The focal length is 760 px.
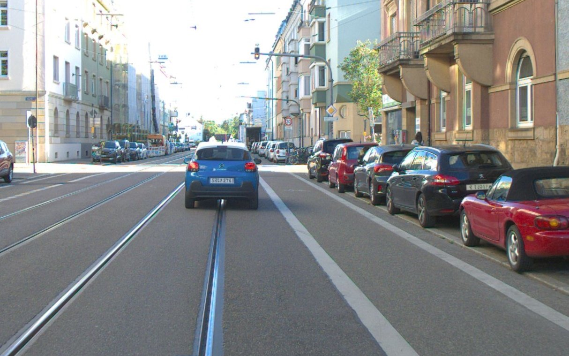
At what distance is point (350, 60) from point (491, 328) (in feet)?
152

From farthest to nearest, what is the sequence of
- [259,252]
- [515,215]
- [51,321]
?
[259,252] > [515,215] > [51,321]

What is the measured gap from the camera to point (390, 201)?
17.5 metres

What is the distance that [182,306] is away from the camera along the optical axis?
23.4 ft

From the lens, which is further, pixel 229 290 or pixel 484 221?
pixel 484 221

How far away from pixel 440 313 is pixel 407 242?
4.89 m

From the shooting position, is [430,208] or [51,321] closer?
[51,321]

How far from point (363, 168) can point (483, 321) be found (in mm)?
14139

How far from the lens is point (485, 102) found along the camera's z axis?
2220cm

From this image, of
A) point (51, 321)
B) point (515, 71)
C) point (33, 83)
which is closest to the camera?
point (51, 321)

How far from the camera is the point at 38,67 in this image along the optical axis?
50605 millimetres

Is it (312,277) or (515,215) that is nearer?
(312,277)

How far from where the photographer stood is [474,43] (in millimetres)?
21742

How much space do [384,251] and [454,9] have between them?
12346mm

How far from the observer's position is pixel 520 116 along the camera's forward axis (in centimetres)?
2004

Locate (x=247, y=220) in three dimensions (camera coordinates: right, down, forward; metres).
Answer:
(-0.71, 0.78, 14.61)

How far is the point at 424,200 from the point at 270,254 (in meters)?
5.15

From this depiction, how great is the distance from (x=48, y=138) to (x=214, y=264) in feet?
146

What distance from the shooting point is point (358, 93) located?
4846 cm

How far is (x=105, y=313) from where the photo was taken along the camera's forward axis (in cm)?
676

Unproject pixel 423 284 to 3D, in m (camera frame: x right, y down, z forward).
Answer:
(1.55, 1.14, 8.66)

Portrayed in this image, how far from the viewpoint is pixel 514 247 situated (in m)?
10.1

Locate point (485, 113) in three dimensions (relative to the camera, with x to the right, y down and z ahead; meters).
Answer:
(5.82, -1.80, 22.23)
